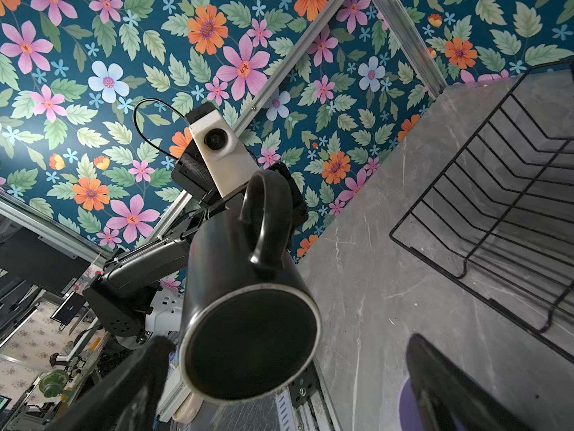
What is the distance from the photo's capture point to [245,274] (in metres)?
0.125

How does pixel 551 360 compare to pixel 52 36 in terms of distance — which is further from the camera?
pixel 52 36

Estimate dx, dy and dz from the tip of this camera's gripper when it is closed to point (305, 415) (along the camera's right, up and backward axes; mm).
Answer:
(36, -307, -374)

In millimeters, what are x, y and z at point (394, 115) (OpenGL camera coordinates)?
(346, 302, -774)

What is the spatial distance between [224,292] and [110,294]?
410 mm

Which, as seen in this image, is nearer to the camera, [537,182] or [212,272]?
[212,272]

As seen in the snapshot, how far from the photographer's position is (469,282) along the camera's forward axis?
386mm

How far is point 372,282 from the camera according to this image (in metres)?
0.524

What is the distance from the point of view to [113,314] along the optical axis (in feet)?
1.374

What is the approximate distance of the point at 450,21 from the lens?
1.873ft

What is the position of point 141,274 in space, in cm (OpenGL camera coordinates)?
(-24.1, -9.1, -40.1)

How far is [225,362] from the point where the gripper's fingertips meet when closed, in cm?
5.2

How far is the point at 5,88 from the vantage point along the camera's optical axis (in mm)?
554

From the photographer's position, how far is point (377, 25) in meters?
0.672

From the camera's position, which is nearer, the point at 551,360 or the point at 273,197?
the point at 273,197

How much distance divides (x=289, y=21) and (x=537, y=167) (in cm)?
62.1

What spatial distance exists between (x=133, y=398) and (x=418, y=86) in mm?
935

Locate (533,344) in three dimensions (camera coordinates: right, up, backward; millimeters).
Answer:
(298, -147, -298)

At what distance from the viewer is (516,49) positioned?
0.511m

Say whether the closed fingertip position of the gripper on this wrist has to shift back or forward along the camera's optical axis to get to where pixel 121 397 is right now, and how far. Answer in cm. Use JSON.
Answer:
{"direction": "back", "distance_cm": 2.6}

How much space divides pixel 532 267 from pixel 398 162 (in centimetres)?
40.3

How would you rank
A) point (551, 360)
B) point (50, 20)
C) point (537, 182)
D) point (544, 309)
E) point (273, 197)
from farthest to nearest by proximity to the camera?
point (50, 20)
point (537, 182)
point (544, 309)
point (551, 360)
point (273, 197)

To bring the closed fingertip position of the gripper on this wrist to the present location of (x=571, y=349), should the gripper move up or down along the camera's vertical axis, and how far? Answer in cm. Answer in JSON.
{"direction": "down", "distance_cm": 9.3}

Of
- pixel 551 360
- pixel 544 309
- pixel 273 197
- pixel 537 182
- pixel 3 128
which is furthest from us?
pixel 3 128

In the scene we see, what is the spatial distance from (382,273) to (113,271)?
505mm

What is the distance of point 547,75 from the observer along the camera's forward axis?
1.572ft

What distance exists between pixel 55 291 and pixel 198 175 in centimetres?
80.9
